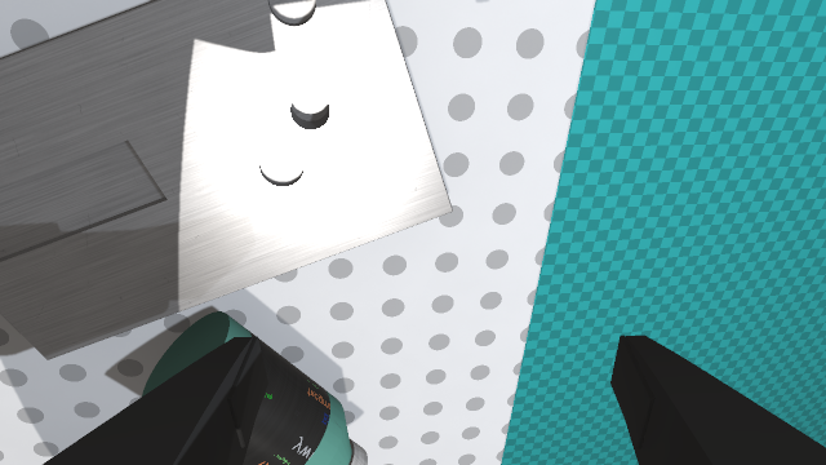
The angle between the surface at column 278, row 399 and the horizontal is 57 degrees.
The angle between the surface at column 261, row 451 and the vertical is 82 degrees.
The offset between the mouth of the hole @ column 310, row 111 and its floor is 1 cm.
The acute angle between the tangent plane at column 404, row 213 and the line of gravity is 90 degrees.
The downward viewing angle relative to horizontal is 58 degrees.
